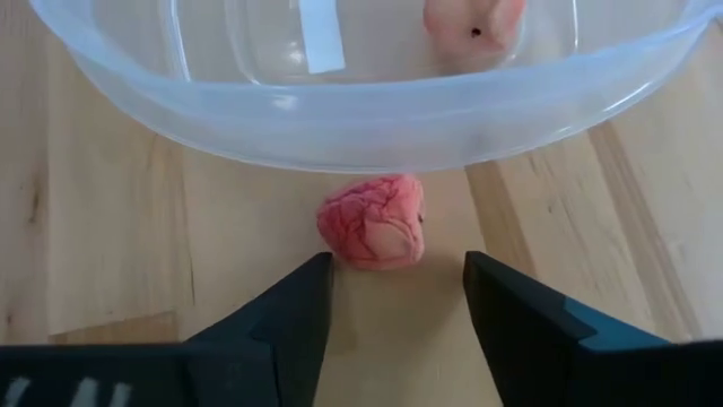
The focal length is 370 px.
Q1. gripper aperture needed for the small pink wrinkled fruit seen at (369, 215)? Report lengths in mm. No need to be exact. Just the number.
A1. 30

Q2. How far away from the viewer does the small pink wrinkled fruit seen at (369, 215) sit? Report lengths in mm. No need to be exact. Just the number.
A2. 102

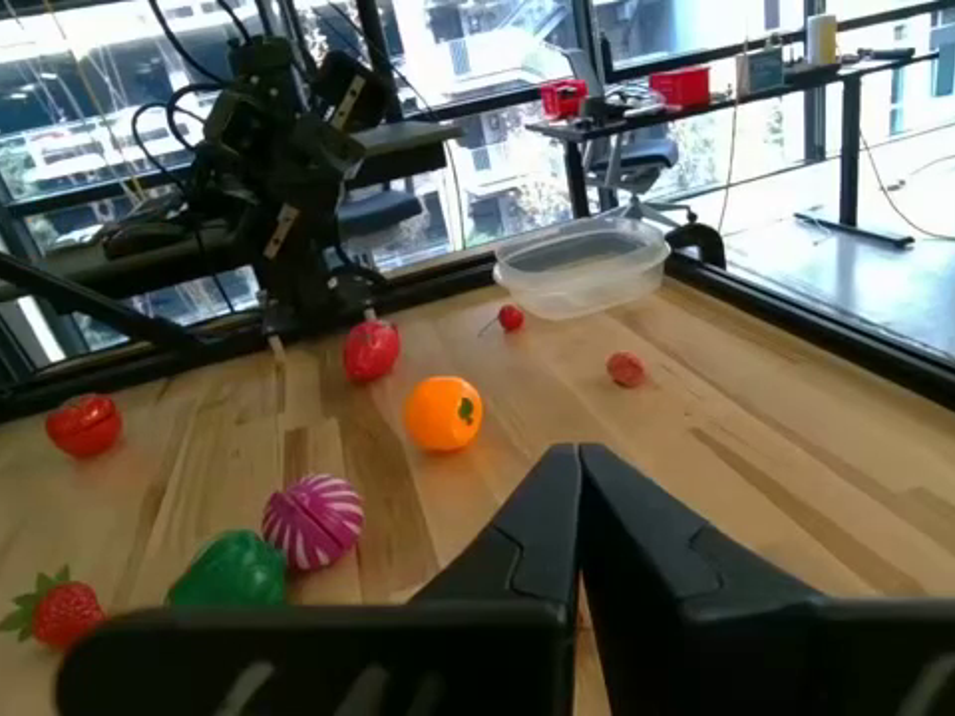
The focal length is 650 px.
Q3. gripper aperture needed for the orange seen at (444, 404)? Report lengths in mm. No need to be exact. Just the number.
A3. 54

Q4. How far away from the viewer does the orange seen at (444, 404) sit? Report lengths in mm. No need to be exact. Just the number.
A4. 442

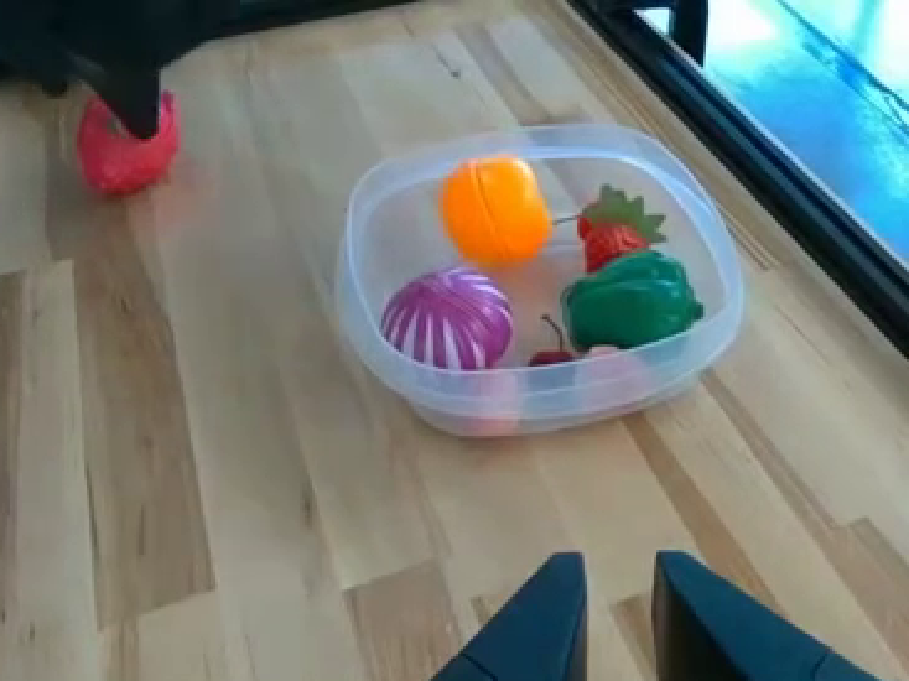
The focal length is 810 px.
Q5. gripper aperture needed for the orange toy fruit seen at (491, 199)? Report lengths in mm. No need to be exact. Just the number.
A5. 48

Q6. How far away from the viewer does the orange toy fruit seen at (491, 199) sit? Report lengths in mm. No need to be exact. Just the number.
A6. 373

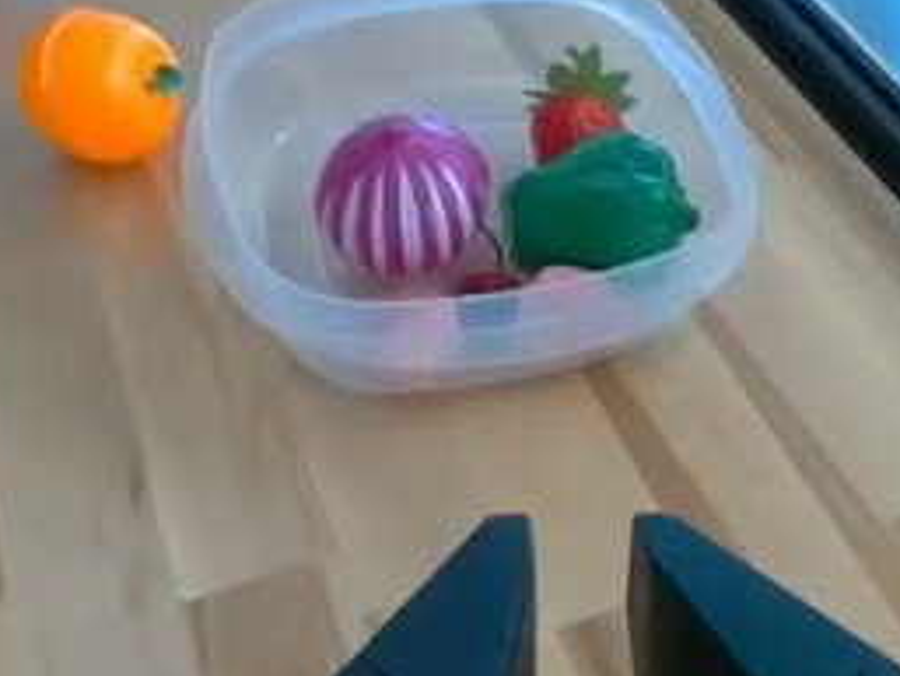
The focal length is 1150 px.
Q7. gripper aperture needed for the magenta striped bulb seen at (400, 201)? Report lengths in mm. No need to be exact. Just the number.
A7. 53

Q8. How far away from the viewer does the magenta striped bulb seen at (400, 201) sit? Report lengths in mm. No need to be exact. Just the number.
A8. 349

